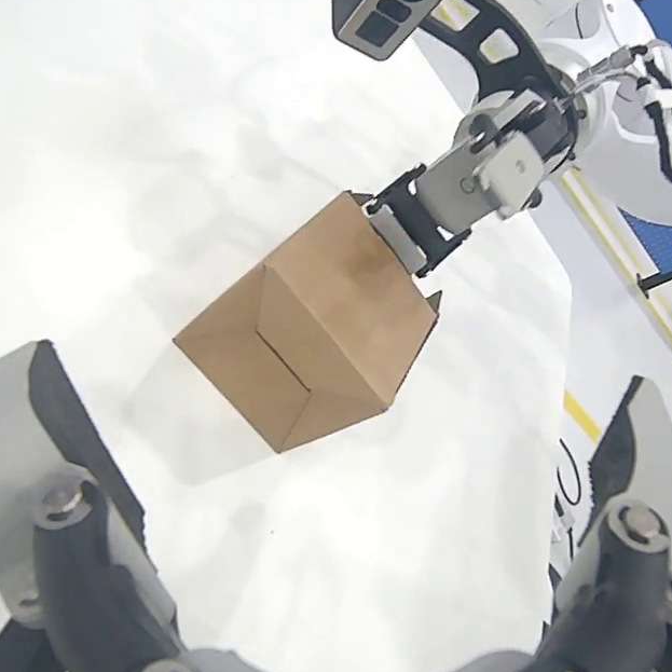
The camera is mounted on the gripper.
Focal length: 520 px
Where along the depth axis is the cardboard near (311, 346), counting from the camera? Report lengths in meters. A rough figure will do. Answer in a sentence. The camera is separated from the cardboard near (311, 346) by 0.22 meters.
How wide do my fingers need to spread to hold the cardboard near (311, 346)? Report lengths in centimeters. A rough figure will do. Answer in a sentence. From the image, the width of the cardboard near (311, 346) is estimated at 11 centimeters.
